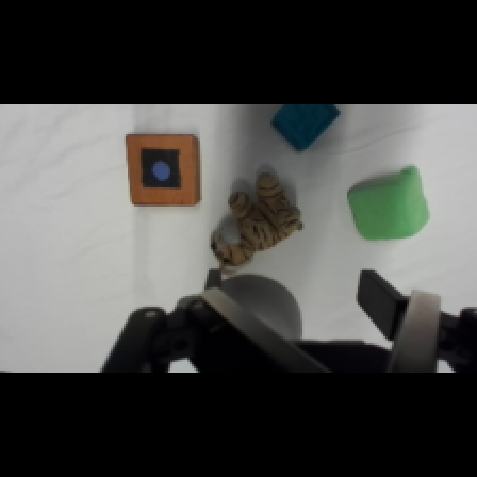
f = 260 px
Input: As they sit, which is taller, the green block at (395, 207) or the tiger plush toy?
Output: the tiger plush toy
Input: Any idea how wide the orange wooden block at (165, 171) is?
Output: 92 mm
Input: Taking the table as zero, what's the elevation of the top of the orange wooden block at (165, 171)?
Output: 36 mm
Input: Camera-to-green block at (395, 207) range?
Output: 345 mm
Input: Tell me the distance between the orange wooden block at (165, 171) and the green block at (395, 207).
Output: 310 mm
